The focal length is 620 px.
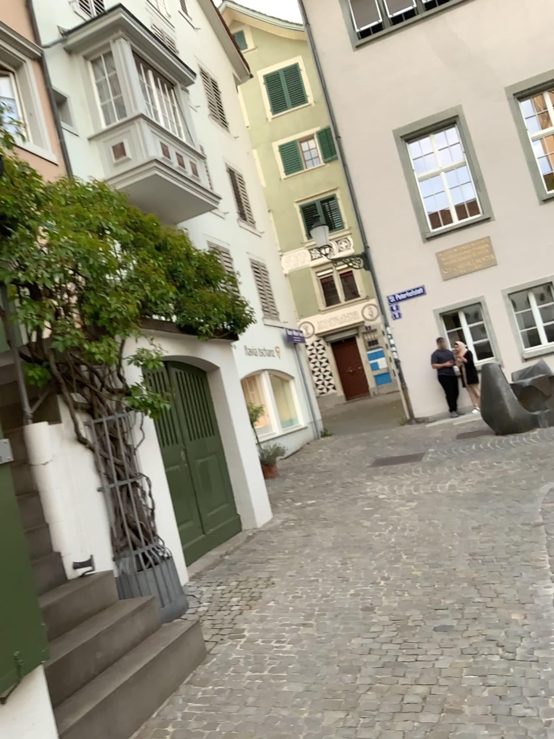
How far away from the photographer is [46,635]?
3006 mm

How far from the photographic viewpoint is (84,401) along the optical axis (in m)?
4.33

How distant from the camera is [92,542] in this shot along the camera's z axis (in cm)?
420

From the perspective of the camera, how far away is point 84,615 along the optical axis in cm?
335

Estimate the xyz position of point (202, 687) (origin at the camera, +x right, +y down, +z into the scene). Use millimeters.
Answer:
(-401, 1683, 3264)

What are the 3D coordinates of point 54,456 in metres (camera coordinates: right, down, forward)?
(-1.45, 0.58, 4.02)

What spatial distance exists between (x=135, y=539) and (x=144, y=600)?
763 mm

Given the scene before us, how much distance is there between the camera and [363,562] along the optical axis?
4.87 metres

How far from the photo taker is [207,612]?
14.1ft

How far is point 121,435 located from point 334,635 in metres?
2.06

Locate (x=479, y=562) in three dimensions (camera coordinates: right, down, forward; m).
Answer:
(1.44, 1.40, 4.45)

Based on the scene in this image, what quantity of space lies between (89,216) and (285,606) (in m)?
3.05

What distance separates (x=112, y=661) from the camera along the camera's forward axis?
3.17m

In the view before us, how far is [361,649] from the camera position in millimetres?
3395

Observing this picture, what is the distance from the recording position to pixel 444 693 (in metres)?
2.82
